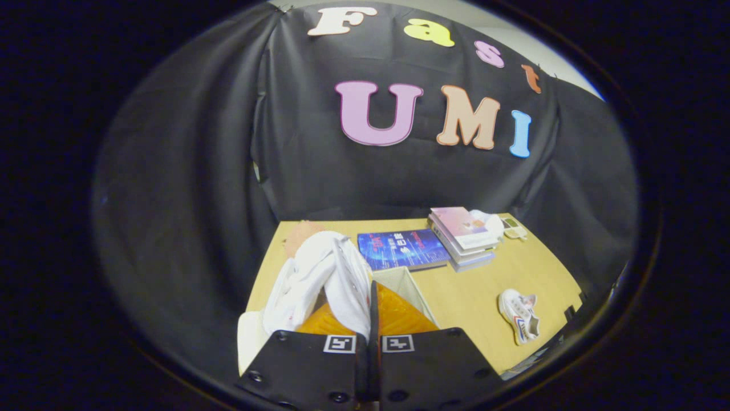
How far off is the storage box at pixel (409, 280) from whoever took this picture? Answer: 29.1 cm
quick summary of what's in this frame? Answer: A fisheye view over a gripper facing a light wooden table with books, a shoe and some white items, with black cloth and colourful letters behind it.
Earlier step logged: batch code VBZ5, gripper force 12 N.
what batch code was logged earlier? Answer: VBZ5
Distance between the storage box at pixel (409, 280) and the blue book at pixel (402, 248) please Answer: 25.0 cm
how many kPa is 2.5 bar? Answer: 2.5 bar is 250 kPa.
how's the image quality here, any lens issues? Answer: It's readable but a bit soft, with strong fisheye distortion and black vignetting around the edges.
